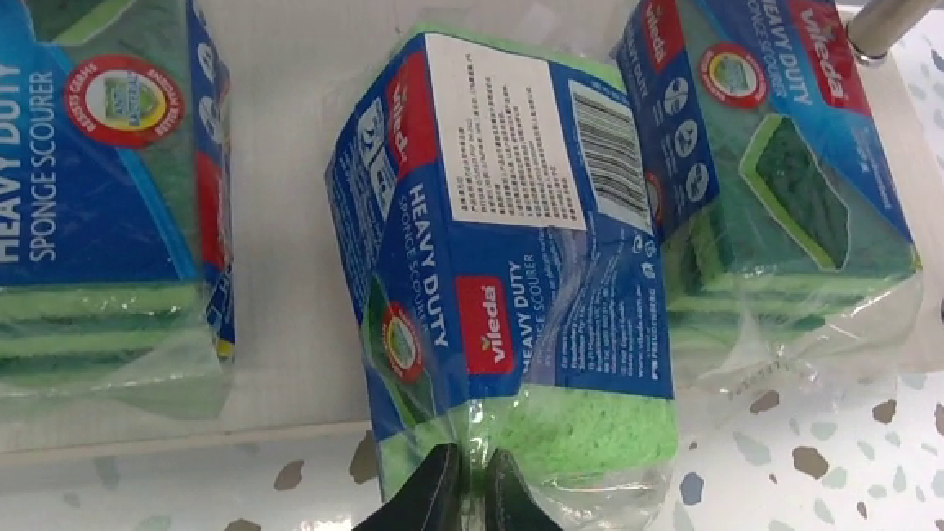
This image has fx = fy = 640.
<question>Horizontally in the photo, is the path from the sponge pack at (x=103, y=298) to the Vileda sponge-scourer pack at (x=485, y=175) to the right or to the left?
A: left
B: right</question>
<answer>B</answer>
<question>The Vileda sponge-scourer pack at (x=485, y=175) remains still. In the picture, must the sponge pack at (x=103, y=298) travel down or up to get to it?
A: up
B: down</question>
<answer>A</answer>
